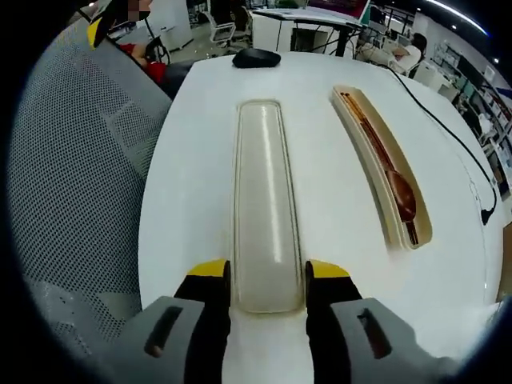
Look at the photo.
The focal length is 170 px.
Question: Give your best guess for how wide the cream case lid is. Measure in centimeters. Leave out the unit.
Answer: 5.1

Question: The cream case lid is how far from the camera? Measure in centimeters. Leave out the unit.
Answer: 14.2

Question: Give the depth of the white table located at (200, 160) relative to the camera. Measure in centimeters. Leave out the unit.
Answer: 16.9

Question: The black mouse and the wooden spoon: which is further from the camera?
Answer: black mouse

